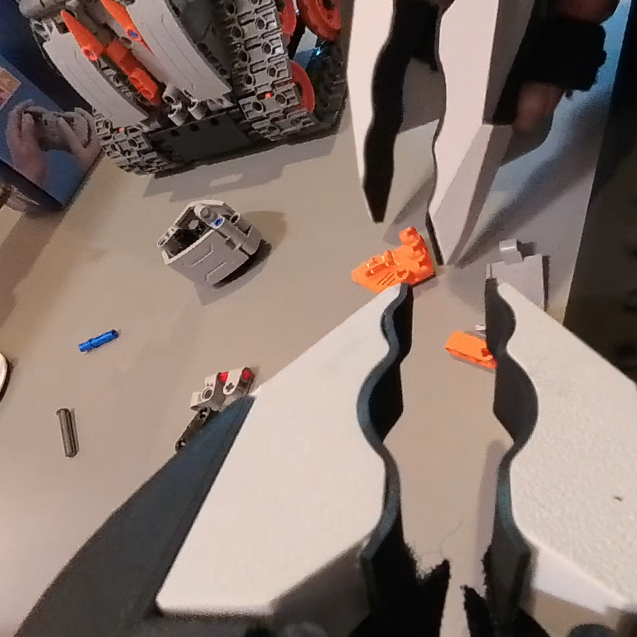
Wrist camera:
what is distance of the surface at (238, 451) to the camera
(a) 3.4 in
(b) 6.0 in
a
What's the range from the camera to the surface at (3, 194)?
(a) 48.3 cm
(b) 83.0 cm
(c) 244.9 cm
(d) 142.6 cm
a
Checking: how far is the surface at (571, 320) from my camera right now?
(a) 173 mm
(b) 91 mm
a
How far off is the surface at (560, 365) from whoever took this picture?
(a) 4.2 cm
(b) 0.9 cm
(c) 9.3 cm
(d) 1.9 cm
c
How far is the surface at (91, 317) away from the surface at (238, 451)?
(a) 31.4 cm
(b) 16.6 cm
a
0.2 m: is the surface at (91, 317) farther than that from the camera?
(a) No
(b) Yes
b
